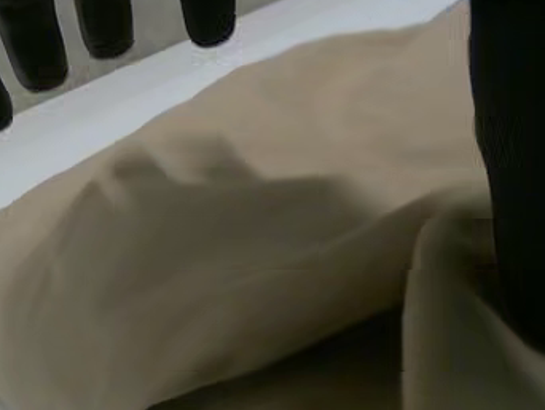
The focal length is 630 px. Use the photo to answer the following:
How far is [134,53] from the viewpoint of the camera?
2.270 feet

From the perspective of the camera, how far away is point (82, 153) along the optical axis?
43.2 centimetres

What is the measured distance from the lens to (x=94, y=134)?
469mm

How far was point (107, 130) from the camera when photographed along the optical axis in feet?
1.537

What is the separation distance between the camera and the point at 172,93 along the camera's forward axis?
505mm

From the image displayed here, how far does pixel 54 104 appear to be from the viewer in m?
0.620

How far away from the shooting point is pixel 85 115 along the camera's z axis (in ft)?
1.755

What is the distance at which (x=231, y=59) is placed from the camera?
55.2cm
